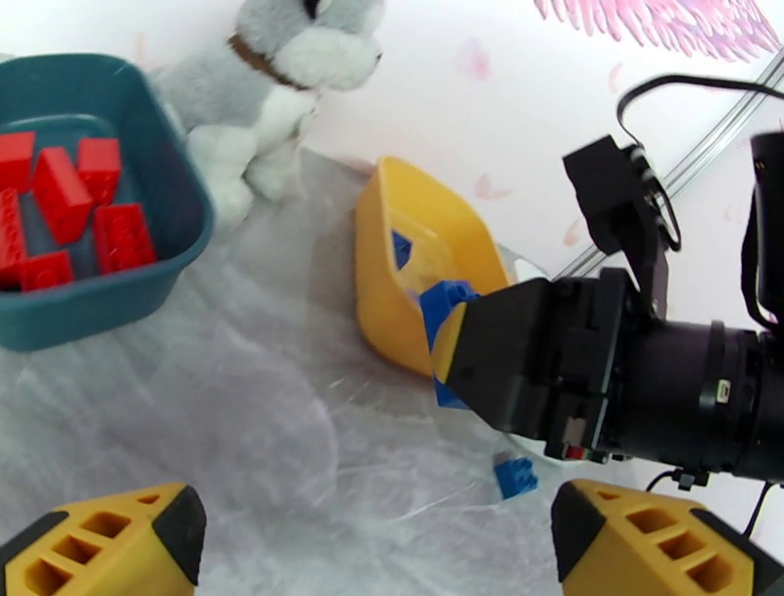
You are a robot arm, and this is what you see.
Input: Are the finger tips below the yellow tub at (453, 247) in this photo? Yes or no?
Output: yes
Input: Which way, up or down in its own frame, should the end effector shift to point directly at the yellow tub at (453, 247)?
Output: down
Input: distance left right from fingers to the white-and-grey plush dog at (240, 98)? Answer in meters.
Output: 0.096 meters to the left
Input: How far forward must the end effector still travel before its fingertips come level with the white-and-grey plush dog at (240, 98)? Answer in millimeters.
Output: 221 millimeters
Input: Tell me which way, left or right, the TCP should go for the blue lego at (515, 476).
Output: right
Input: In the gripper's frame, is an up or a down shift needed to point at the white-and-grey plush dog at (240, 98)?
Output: up
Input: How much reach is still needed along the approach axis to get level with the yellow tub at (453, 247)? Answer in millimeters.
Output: 417 millimeters
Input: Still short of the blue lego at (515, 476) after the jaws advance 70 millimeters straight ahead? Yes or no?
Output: yes
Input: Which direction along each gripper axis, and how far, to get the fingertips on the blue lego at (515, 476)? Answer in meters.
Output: 0.111 meters to the right, 0.184 meters down and 0.152 meters forward
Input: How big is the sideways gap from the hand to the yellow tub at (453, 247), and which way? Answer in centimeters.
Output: 8.8 centimeters to the right
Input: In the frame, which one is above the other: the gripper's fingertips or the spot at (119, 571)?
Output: the gripper's fingertips
